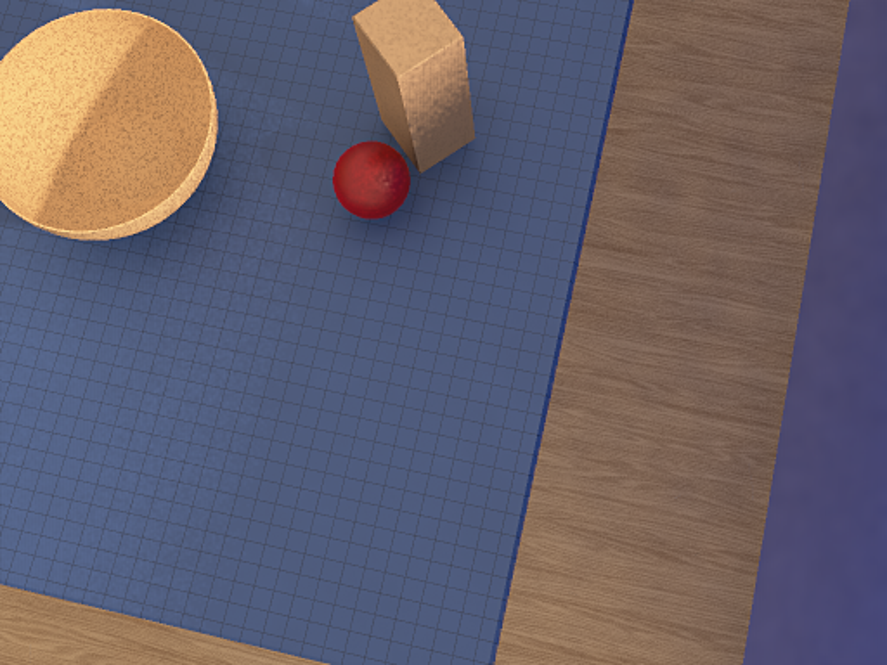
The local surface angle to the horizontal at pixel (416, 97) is 90°.
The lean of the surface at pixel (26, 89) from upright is 27°.
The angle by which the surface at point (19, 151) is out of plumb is 38°.
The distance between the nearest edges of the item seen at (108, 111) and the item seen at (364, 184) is 7 cm.
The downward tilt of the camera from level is 74°.
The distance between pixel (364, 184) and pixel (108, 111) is 17 cm.
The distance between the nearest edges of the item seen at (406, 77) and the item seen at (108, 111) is 8 cm.
